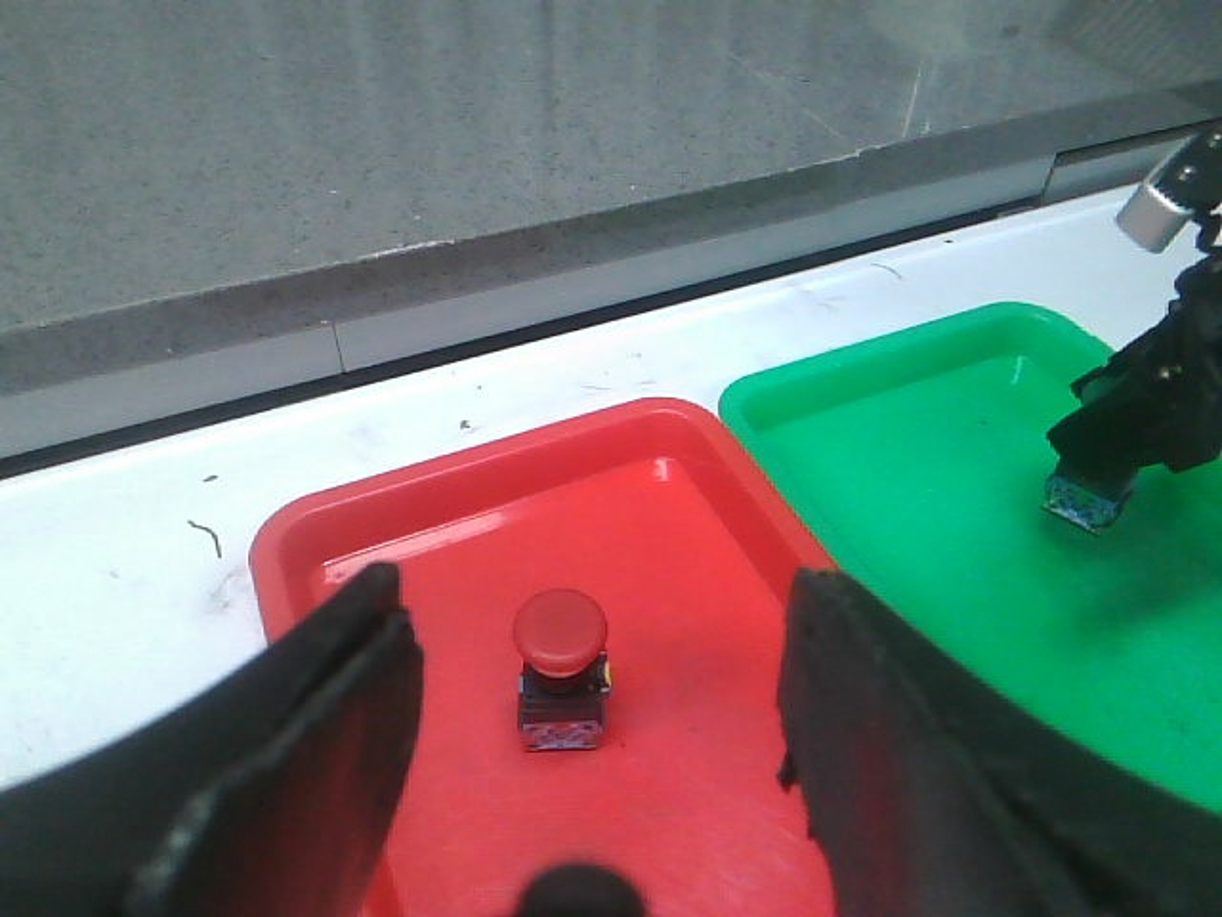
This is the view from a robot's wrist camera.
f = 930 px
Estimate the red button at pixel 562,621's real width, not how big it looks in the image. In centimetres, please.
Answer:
4 cm
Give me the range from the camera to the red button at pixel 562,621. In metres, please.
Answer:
0.38 m
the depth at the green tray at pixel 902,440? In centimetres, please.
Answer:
57 cm
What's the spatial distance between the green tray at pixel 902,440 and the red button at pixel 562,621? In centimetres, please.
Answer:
28 cm
